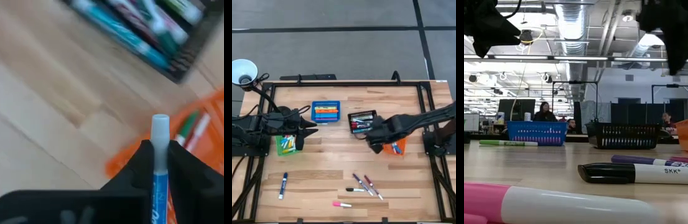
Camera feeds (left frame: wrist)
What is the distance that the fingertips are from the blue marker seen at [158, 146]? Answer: 0.4 inches.
